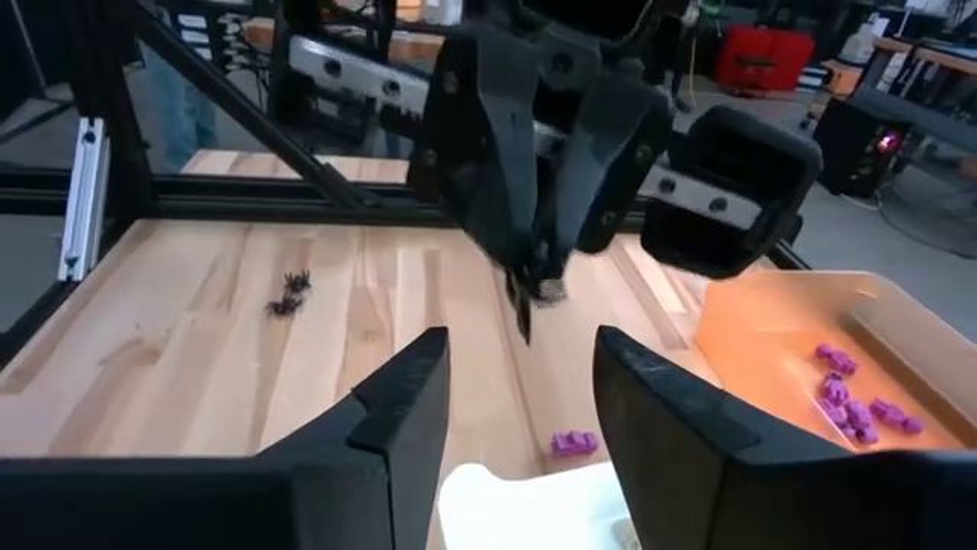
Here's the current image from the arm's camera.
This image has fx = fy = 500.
To move the small black spider seen at (296, 280) away from the middle of the image, do I slide it left or right?
Answer:
Left
With the gripper at the image centre, which of its sides is more likely to bump the orange tray seen at (774, 312), right or left?
Answer:
Right
